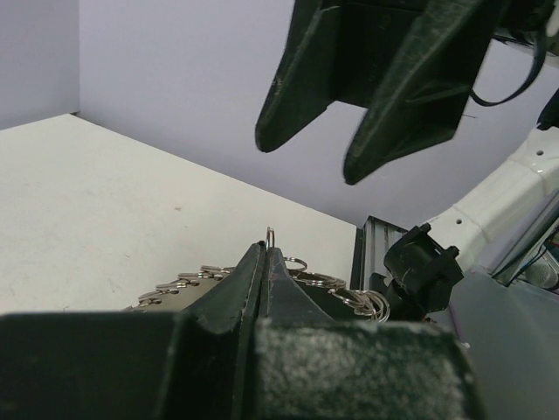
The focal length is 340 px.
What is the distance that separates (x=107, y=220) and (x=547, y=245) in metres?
0.801

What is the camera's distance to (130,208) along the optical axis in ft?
1.831

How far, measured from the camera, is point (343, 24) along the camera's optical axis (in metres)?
0.155

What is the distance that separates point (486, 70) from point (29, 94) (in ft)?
2.846

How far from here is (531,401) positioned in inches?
18.19

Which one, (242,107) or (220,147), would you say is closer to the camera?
(242,107)

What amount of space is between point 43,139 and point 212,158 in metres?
0.335

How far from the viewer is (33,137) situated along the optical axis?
2.135 feet

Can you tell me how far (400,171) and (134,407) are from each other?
735mm

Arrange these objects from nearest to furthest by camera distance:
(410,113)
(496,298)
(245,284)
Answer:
(245,284) → (410,113) → (496,298)

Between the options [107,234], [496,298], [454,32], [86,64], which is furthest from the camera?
[86,64]

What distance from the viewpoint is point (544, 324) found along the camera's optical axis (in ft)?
2.060

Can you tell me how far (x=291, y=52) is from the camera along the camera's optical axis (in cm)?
14.4

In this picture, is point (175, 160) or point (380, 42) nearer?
point (380, 42)

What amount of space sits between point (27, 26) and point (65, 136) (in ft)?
0.660

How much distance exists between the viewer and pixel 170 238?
1.720 feet

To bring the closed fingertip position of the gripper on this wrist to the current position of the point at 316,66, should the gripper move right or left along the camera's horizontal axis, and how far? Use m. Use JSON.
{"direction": "right", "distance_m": 0.022}

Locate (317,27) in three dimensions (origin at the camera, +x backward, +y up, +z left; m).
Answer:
(-0.143, 0.078, -0.017)

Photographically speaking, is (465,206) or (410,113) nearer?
(410,113)

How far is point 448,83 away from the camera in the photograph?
0.155 metres

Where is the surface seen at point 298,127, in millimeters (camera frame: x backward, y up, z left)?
(-162, 41, -10)

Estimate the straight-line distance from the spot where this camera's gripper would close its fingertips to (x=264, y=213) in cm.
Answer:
51.6

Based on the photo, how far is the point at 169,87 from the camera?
0.751 m

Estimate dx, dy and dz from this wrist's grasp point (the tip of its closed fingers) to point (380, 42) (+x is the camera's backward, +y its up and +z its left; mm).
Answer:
(-10, 97, -53)

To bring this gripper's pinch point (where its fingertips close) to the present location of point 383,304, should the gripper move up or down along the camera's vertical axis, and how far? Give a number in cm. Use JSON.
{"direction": "down", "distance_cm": 11.2}

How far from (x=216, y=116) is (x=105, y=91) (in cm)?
28.1

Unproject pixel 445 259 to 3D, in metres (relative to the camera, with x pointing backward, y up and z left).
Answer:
(-0.402, -0.053, -0.198)
